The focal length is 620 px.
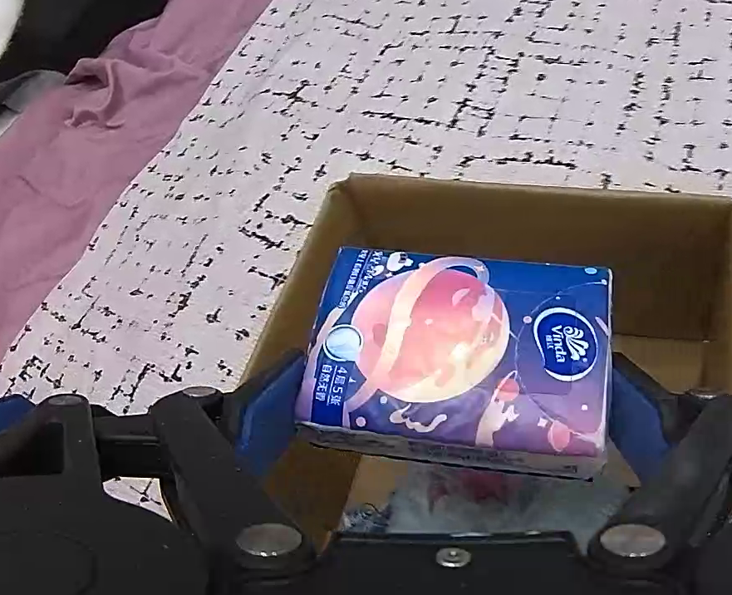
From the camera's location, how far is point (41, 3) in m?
0.553

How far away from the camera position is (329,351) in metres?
0.136

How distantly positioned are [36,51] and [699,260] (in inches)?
26.50

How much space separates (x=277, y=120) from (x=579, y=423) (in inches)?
14.28

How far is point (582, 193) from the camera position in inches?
7.84

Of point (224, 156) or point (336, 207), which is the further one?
point (224, 156)

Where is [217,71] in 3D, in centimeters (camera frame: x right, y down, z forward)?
(-13.7, -19.6, 51.7)

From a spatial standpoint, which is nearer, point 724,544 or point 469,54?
point 724,544

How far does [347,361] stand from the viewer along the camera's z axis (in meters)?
0.134

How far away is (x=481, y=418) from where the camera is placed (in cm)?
12.1

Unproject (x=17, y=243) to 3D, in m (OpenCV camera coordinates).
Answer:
(-0.300, -0.035, 0.469)

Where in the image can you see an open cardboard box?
[726, 297]

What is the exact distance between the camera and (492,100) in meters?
0.387

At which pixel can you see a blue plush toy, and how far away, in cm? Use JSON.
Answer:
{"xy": [460, 500], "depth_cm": 19.0}

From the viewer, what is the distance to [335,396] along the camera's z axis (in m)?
0.130

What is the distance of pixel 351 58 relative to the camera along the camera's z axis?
45.5 centimetres

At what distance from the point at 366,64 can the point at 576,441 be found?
0.393 meters

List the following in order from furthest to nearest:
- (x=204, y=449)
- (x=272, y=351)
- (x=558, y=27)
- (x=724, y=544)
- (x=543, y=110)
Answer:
1. (x=558, y=27)
2. (x=543, y=110)
3. (x=272, y=351)
4. (x=204, y=449)
5. (x=724, y=544)

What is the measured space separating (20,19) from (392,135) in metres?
0.470
